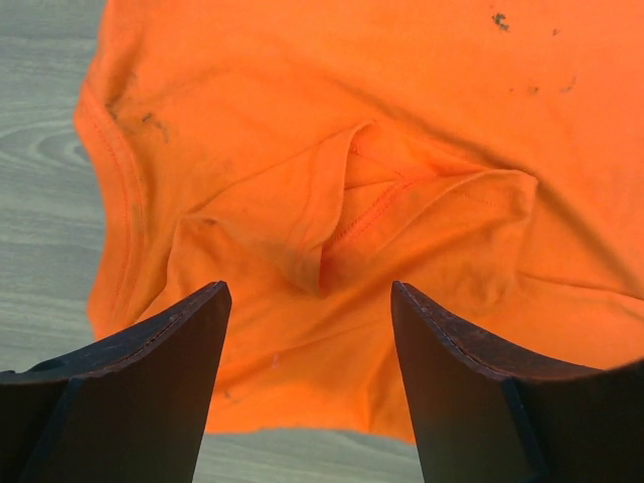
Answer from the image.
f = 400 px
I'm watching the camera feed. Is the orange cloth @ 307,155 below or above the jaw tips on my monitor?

above

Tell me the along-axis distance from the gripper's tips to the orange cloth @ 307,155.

0.086 m

